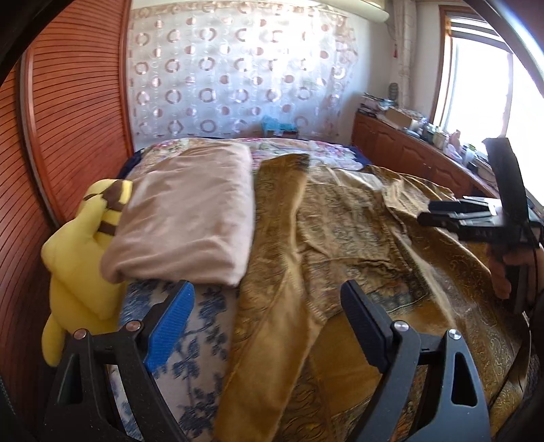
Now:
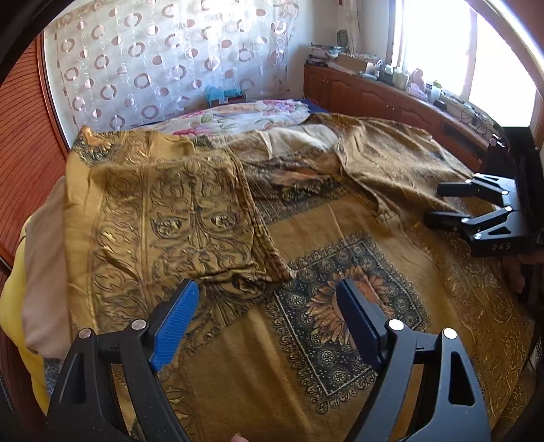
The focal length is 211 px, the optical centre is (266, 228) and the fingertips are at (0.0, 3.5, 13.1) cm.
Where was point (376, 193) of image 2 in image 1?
[402, 222]
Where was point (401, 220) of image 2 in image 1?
[413, 239]
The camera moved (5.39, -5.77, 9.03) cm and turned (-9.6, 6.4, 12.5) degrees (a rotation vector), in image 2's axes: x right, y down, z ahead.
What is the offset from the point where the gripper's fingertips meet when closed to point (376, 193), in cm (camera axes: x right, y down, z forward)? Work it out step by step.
Same point in image 1: (402, 222)
Lens distortion: too large to triangulate
Depth by eye: about 17.3 cm
Right of the camera: about 10.1 cm
Down from the camera: about -3.2 cm
Offset = (right, down, depth) - fingertips = (10.1, -3.2, 17.3) - (0.0, 3.5, 13.1) = (10.1, -6.7, 4.2) cm
Between the fingers? no
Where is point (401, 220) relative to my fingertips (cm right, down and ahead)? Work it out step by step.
Same point in image 1: (413, 239)
Lens distortion: too large to triangulate
Depth by eye: about 16.0 cm
Right of the camera: about 12.0 cm
Down from the camera: about -0.7 cm
Offset = (right, down, depth) - fingertips = (12.0, -0.7, 16.0) - (0.0, 3.5, 13.1) = (12.0, -4.2, 2.9) cm
Between the fingers? no
